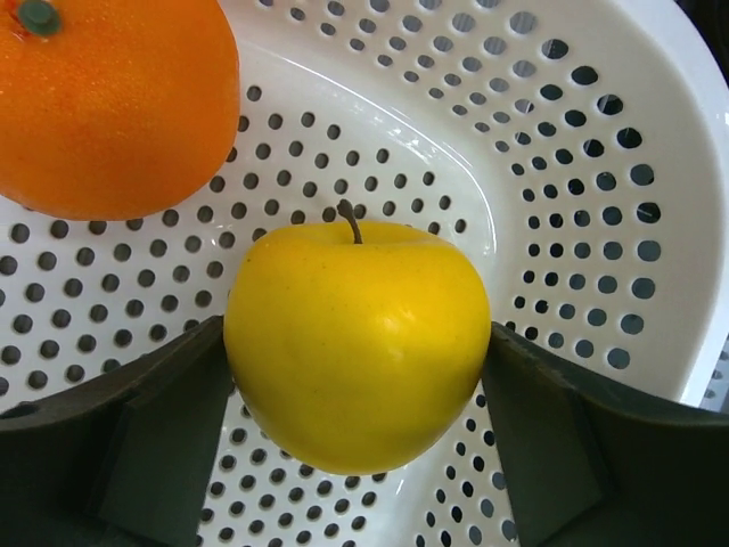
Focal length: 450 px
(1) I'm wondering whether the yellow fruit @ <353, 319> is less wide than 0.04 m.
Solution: No.
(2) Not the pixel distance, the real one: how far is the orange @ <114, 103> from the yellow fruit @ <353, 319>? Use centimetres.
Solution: My estimate is 6.9 cm.
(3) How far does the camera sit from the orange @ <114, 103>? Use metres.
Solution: Looks like 0.094 m.
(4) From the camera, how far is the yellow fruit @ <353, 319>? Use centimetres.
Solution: Roughly 9.8 cm from the viewpoint.
